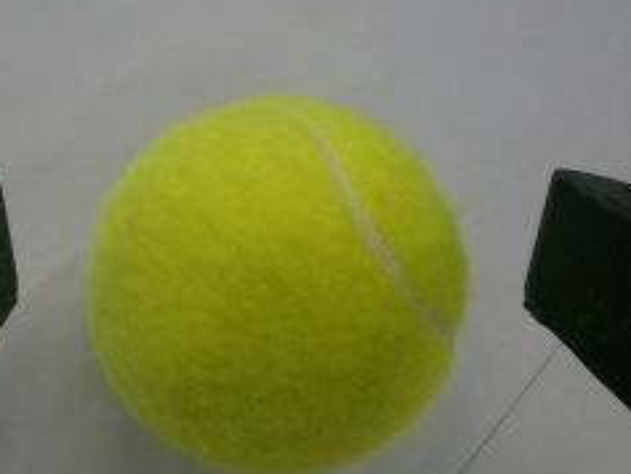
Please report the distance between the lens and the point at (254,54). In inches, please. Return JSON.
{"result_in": 6.0}
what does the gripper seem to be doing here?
it looks like it's lined up to grab a tennis ball, or has just let go of it.
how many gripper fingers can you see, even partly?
there are two, one at each side of the photo.
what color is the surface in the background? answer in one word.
gray
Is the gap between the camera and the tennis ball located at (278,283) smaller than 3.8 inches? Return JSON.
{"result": true}
